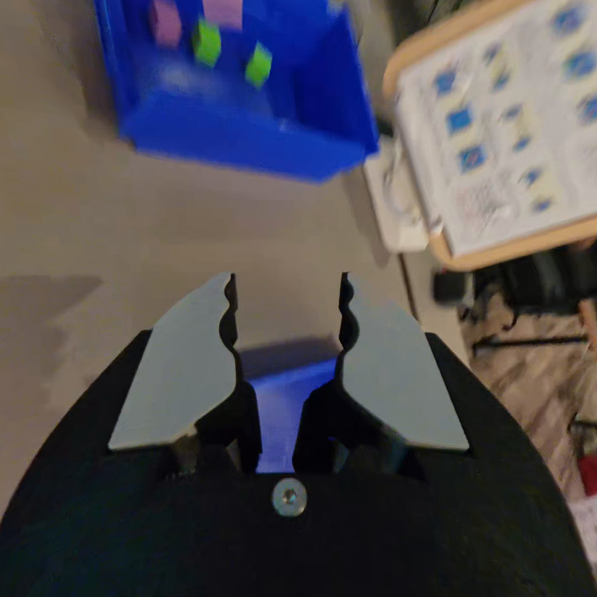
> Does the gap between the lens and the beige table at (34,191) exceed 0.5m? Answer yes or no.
no
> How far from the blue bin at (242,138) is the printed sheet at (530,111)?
0.393m
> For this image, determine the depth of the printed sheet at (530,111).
0.401m
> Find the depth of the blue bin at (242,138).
0.294m
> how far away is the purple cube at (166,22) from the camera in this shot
0.310m
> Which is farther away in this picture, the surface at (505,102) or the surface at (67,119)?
the surface at (505,102)
